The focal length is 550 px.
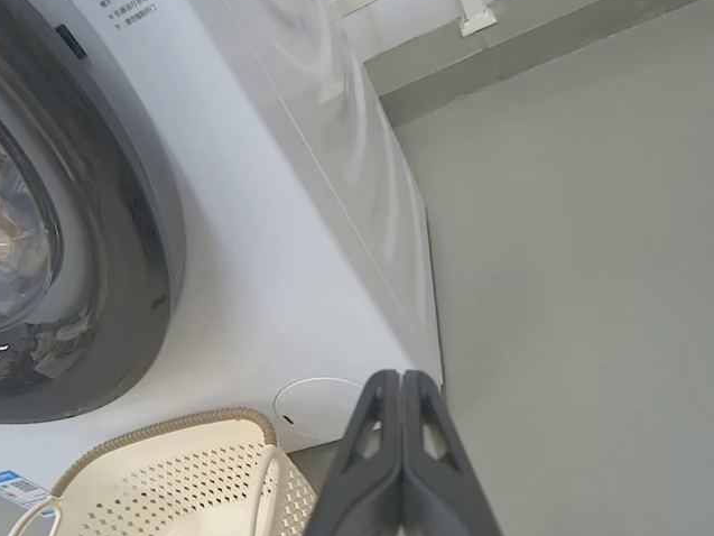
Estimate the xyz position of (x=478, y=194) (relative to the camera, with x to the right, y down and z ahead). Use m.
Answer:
(0.178, -0.107, 0.797)

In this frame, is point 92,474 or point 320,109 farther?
point 92,474

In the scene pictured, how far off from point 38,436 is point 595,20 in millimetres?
1015

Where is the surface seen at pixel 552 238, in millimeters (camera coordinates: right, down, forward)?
(241, -36, 664)

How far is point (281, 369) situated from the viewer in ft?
1.62

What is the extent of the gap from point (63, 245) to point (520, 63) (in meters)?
0.84

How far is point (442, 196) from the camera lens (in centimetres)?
83.2

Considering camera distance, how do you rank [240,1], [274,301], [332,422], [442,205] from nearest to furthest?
[240,1] → [274,301] → [332,422] → [442,205]

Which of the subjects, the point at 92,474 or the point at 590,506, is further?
the point at 92,474

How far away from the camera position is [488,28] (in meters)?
0.99

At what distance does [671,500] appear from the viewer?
0.39 meters

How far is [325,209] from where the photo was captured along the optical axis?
1.308 feet

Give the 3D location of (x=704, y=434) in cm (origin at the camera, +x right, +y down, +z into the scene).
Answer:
(27.7, 13.2, 41.2)

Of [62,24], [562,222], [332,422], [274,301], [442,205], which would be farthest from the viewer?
[442,205]

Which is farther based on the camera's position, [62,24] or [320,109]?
[320,109]

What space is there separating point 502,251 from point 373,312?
0.30 metres

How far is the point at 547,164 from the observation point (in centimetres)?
78.1

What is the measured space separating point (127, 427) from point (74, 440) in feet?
0.22

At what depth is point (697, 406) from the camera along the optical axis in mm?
432

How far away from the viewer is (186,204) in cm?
38.6

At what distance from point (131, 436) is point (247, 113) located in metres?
0.38

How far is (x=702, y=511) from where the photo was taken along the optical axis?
0.37m

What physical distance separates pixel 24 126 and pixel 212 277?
166 mm
